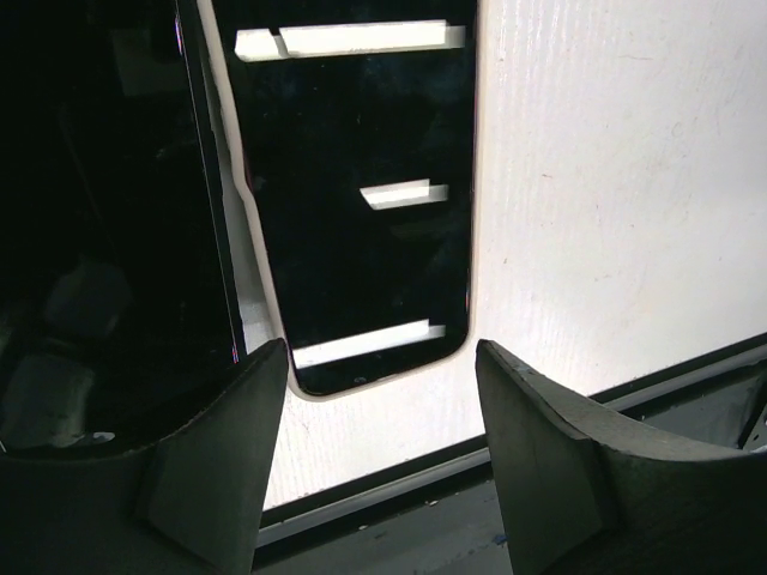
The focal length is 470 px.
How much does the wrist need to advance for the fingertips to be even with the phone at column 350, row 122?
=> 0.037 m
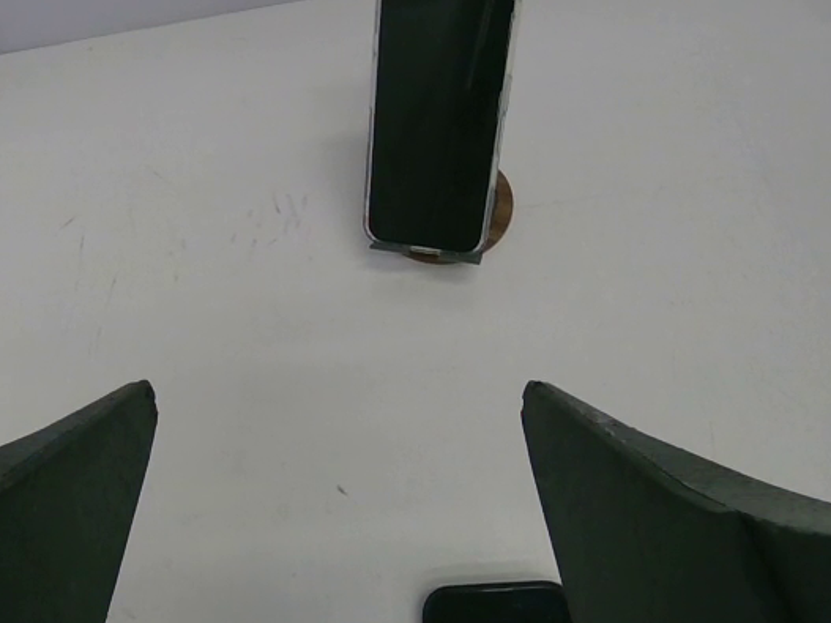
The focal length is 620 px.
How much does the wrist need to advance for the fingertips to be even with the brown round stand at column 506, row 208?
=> 0.239 m
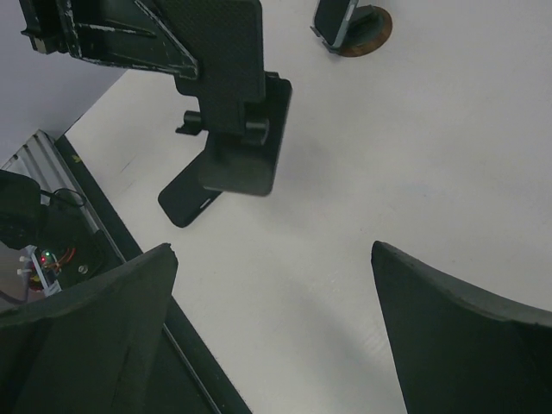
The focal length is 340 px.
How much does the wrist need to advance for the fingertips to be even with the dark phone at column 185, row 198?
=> 0.240 m
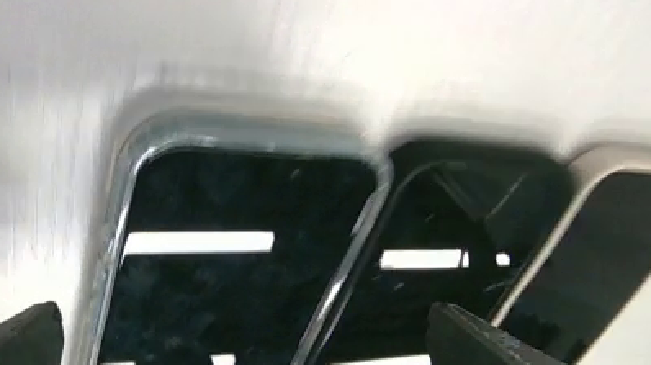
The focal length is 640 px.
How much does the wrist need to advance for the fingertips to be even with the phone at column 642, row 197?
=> 0.077 m
